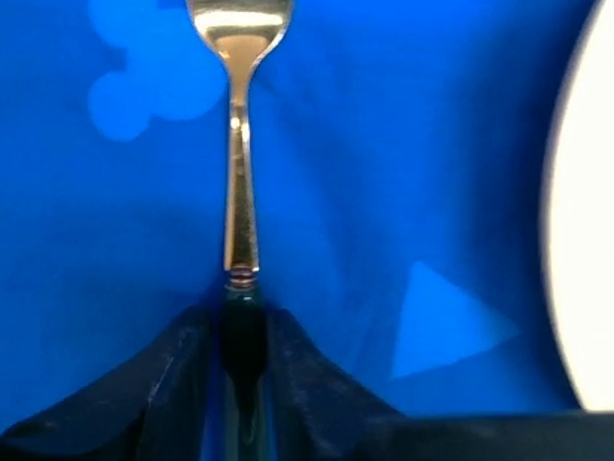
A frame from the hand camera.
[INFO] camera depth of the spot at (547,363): 16 centimetres
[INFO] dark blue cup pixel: Not in frame
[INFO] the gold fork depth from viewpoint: 13 centimetres
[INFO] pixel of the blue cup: Not in view
